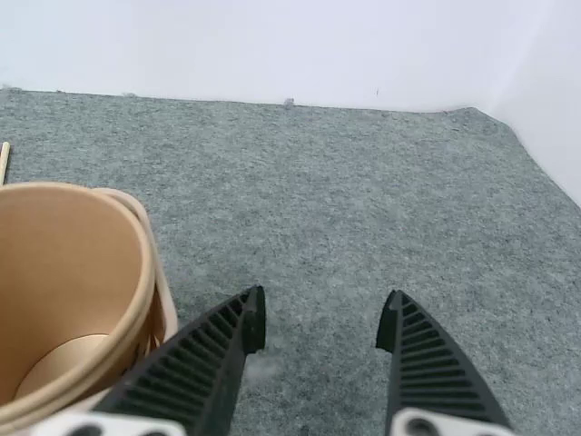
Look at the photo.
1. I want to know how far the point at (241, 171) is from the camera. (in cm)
40.5 cm.
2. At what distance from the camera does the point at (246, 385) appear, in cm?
26.0 cm.
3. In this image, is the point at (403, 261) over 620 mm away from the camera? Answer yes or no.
No.
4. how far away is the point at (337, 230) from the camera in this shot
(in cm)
36.3 cm.
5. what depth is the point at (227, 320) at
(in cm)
11.5 cm.
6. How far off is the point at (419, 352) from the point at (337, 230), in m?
0.267 m.
